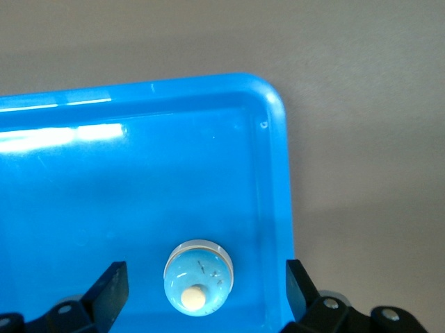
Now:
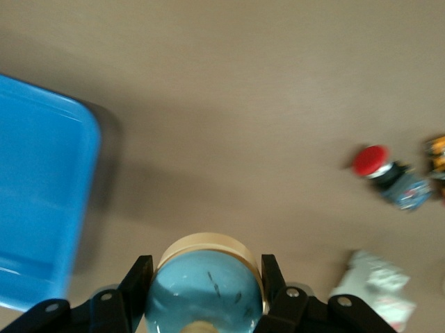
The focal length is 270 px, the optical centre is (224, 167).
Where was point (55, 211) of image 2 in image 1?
[243, 234]
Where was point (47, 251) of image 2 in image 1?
[247, 290]
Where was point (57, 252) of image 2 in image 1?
[259, 286]
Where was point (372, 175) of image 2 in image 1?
out of view
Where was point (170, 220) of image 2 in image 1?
[384, 188]
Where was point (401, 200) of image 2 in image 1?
out of view
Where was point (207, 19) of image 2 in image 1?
out of view
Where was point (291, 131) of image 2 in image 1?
out of view
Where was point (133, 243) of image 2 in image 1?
[346, 237]
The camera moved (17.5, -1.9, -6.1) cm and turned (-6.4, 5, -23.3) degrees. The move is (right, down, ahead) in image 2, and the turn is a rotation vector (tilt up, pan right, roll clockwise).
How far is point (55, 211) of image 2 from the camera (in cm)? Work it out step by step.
Same point in image 1: (243, 234)
Lens distortion: small
Without the rotation = (243, 234) rotated by (6.4, -5, 23.3) degrees = (198, 201)
Disparity in x = 198 - 55 = 143 px
Pixels from centre = 198 - 224 = -26 px
Depth = (focal length × move right - pixels from centre × move ahead) / disparity = (270 × 17.5 - (-26) × (-6.1)) / 143 = (4725 - 158.6) / 143 = 4566.4 / 143 = 31.9 cm
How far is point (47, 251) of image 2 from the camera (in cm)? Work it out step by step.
Same point in image 1: (247, 290)
Lens distortion: small
Without the rotation = (247, 290) rotated by (6.4, -5, 23.3) degrees = (181, 251)
Disparity in x = 181 - 47 = 134 px
Pixels from centre = 181 - 224 = -43 px
Depth = (focal length × move right - pixels from centre × move ahead) / disparity = (270 × 17.5 - (-43) × (-6.1)) / 134 = (4725 - 262.3) / 134 = 4462.7 / 134 = 33.3 cm
